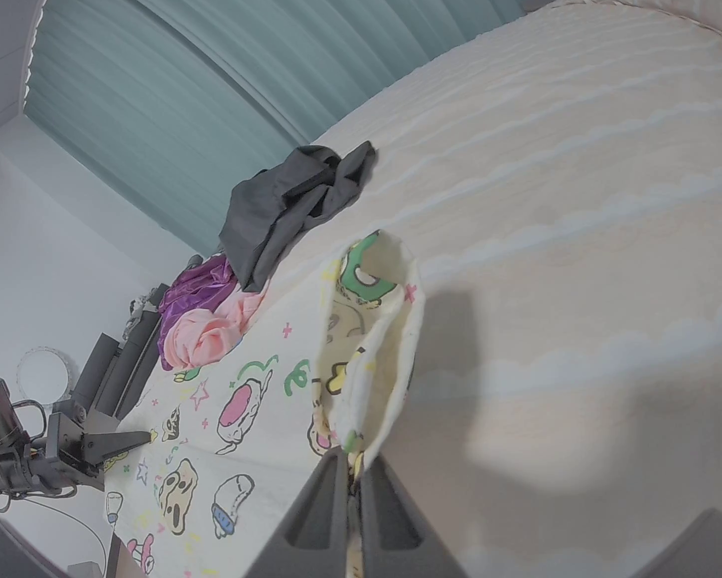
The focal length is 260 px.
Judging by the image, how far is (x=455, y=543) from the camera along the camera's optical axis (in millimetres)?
64

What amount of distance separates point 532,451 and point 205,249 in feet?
8.746

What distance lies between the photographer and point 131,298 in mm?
1884

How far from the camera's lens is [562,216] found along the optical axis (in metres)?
0.123

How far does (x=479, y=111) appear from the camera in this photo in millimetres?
262

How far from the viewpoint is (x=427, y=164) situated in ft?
0.838

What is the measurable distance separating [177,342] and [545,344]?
0.398 metres

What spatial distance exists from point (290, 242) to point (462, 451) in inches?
13.81

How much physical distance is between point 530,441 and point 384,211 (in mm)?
222

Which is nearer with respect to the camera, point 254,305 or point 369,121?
point 254,305

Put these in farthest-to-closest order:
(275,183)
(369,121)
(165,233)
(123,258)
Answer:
(165,233)
(123,258)
(369,121)
(275,183)

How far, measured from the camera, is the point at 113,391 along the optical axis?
4.329ft

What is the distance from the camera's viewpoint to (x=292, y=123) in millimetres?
1331

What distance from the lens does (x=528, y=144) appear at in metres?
0.175

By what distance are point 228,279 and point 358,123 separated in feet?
1.919

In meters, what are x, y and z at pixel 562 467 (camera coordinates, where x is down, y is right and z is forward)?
(0.059, 0.072, 0.063)

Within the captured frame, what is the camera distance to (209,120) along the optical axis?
4.311ft

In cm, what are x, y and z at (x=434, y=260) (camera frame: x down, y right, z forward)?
(-1.9, 4.9, 16.8)

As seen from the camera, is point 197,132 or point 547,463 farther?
point 197,132

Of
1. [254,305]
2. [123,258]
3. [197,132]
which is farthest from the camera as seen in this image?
[123,258]

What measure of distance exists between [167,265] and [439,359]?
2559 millimetres

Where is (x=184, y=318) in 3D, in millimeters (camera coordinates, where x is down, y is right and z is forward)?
(38, -254, 320)

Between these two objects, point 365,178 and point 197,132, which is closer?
point 365,178
